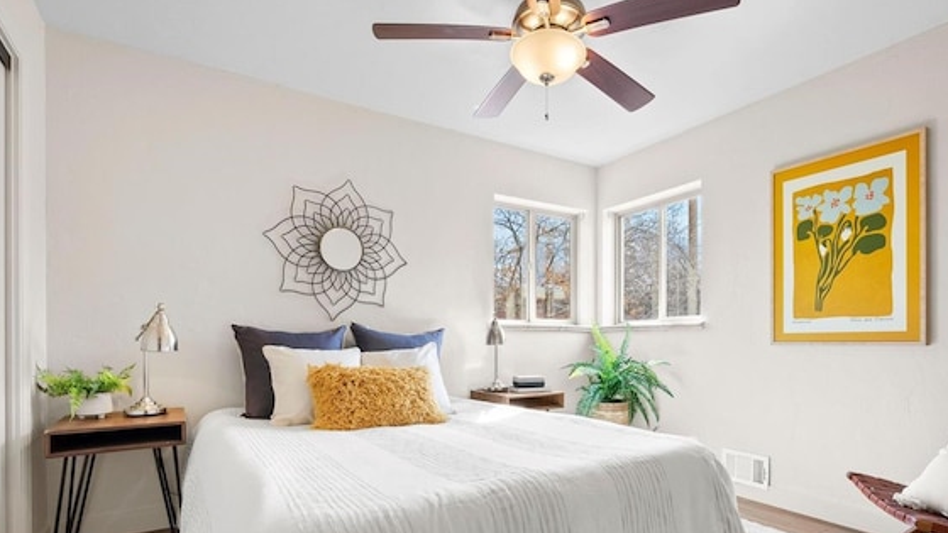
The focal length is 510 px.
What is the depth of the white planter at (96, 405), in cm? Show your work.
Edges: (76, 409), (113, 409)
True size ≈ 17.0 cm
Size in the image = 113 − 76 = 37 px
Distance = focal length × true size ÷ size in the image = 510 × 17.0 ÷ 37 = 234.3 cm
